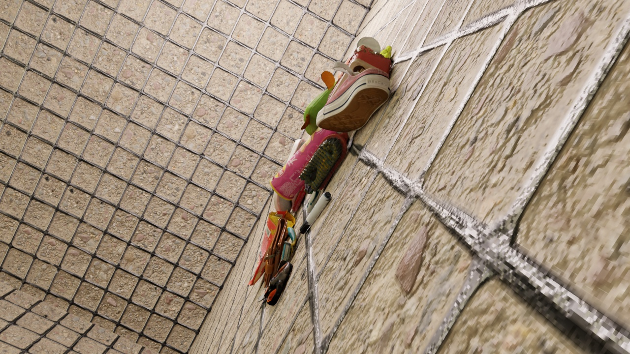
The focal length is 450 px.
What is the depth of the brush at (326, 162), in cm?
98.7
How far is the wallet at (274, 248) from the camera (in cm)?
102.4
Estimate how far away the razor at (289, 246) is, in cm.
101.0
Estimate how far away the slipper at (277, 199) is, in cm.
133.1
